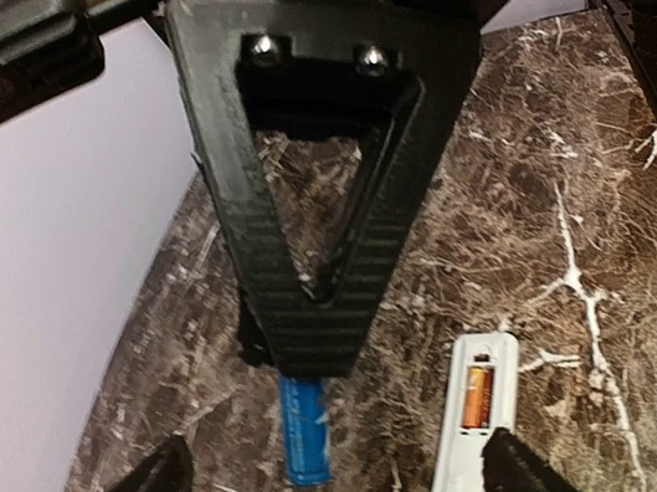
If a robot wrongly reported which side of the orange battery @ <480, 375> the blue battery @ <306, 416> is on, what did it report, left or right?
right
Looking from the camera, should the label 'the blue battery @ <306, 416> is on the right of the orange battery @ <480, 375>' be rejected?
yes
